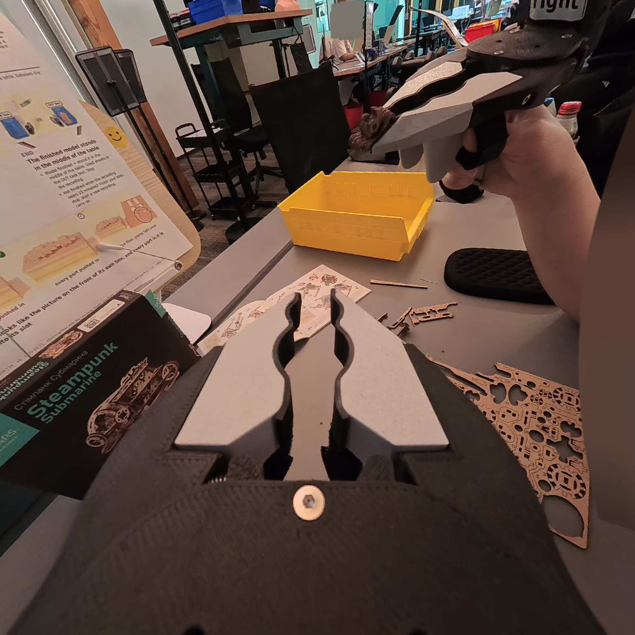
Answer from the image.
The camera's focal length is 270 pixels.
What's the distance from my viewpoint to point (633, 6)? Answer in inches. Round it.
Its depth is about 41 in.

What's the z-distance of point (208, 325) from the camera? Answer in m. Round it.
Around 0.50 m.

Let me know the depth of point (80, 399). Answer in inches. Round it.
Point (80, 399) sits about 11 in away.

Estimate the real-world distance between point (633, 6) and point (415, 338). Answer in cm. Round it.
It's about 176 cm.

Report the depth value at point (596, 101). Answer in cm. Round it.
I'd estimate 130 cm.

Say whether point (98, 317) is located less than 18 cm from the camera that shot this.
No

